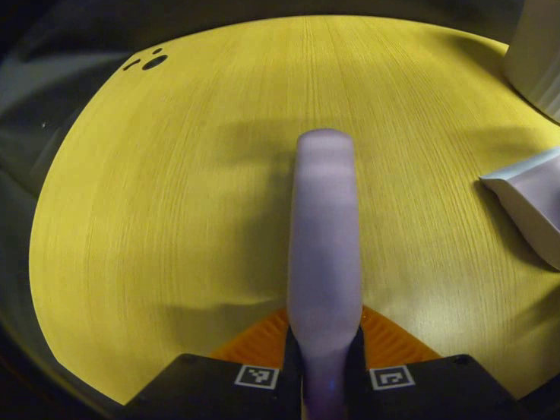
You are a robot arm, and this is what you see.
The estimated depth of the yellow desktop @ (178,185) from the camera is 0.214 meters.
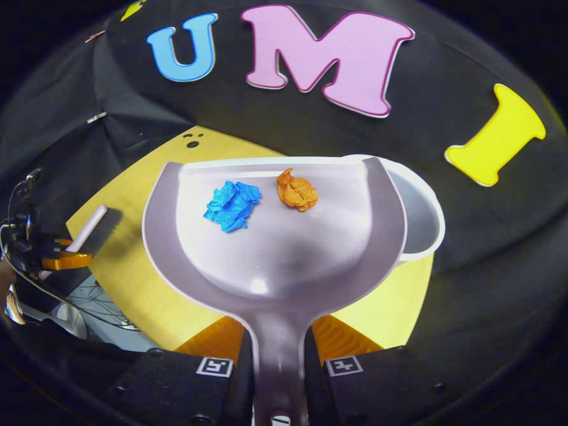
The estimated depth of the bin @ (422,214) from the camera is 0.274 meters.
